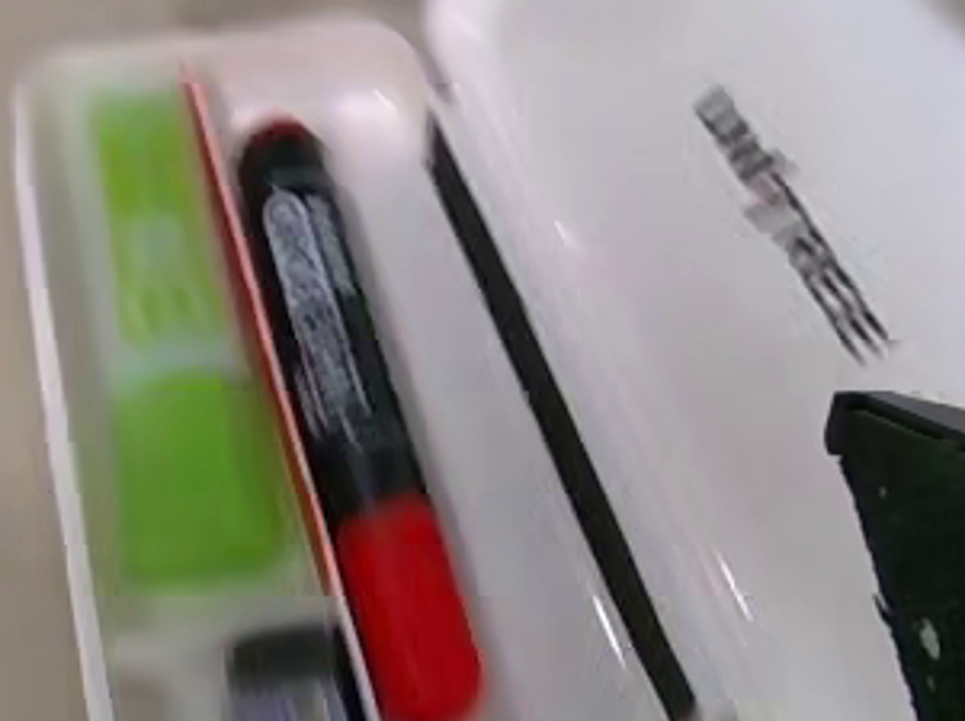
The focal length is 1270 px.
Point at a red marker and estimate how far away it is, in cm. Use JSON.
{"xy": [421, 645], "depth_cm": 19.3}
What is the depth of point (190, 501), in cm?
21.5
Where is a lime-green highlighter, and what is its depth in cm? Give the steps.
Location: (206, 514)
Opposite edges: (99, 348), (239, 335)
Size in the image = √((239 − 99)² + (348 − 335)²) = 141 px
Physical size ≈ 2.6 cm
Distance from the camera = focal length × physical size / size in the image = 1270 × 2.6 / 141 = 23.4 cm
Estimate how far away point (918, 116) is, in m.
0.173
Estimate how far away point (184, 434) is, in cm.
22.0
